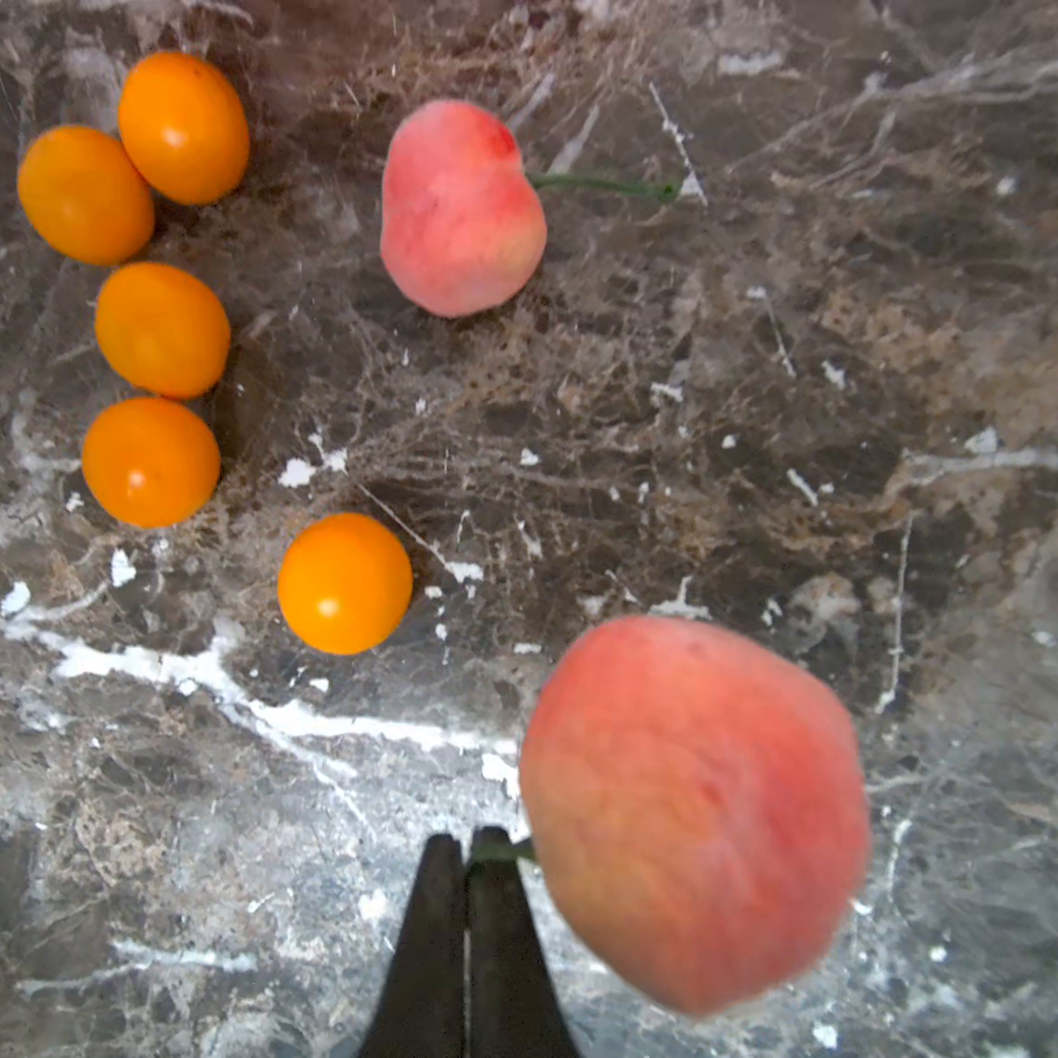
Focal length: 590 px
Let me check the distance from the fruit stem at pixel x=661, y=192 to the pink fruit at pixel x=462, y=207.

roughly 0.063 meters

Which one's further back, the pink fruit at pixel x=462, y=207 or the fruit stem at pixel x=661, y=192?

the fruit stem

Any idea how wide the pink fruit at pixel x=462, y=207 is?

roughly 0.037 meters

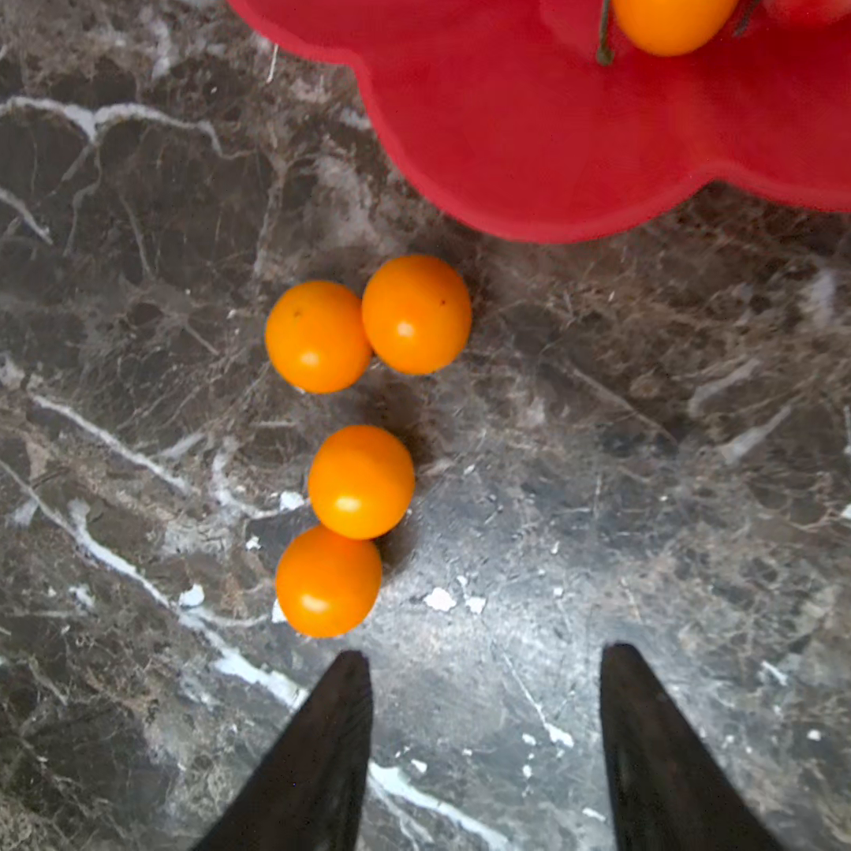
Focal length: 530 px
Any idea how wide the small orange fruit at pixel x=417, y=307 is?

roughly 0.032 meters

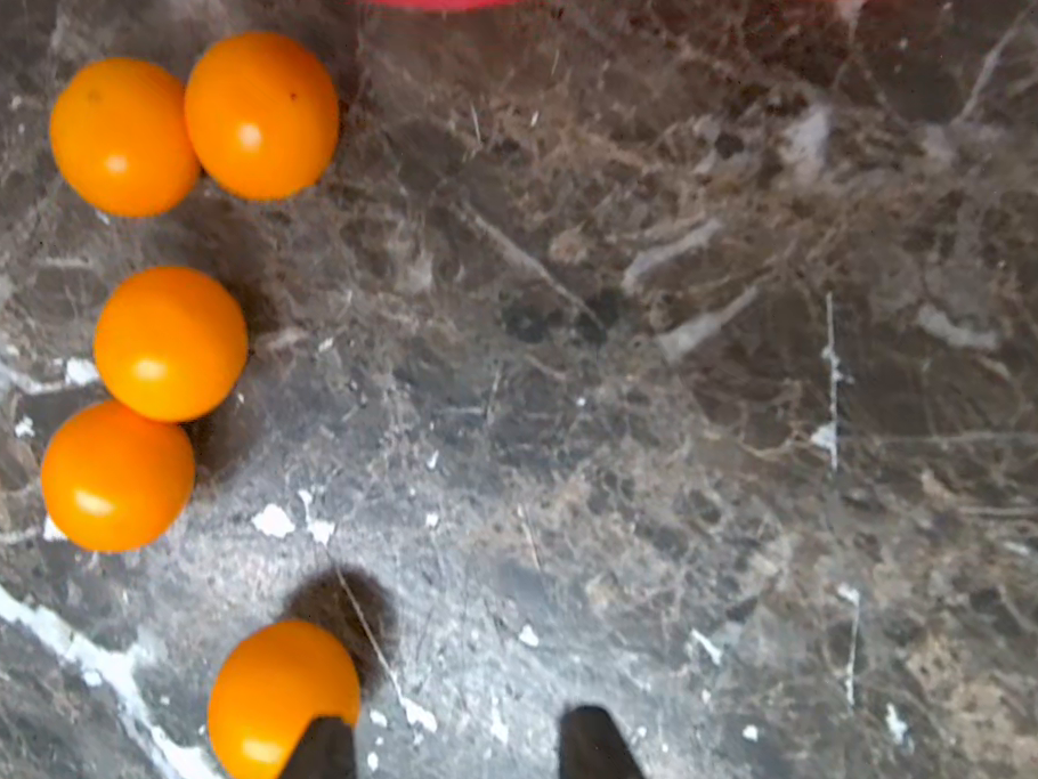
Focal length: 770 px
Any idea how wide the oval orange fruit at pixel x=113, y=461 is?

roughly 0.032 meters

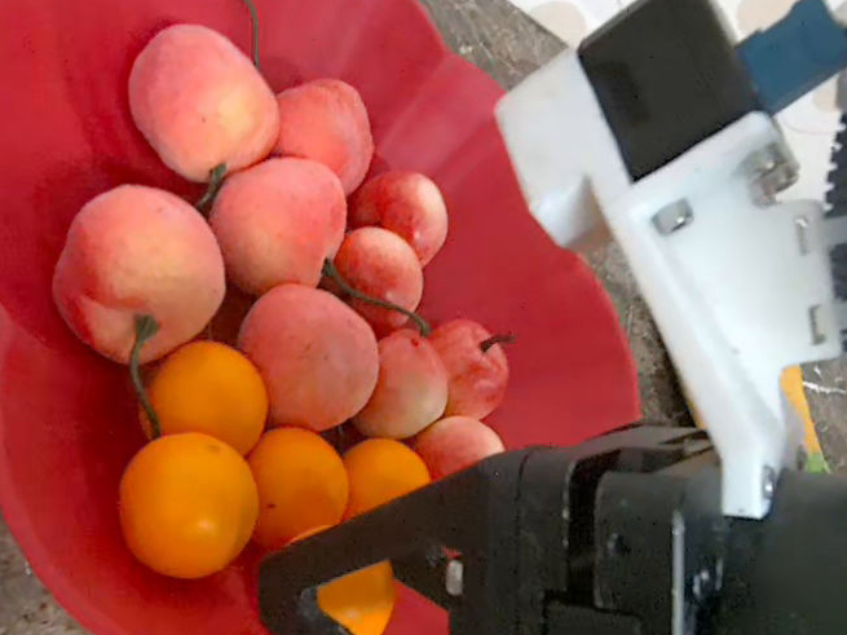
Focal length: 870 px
Any idea how wide the orange fruit at pixel x=182, y=484 is?

roughly 0.031 meters

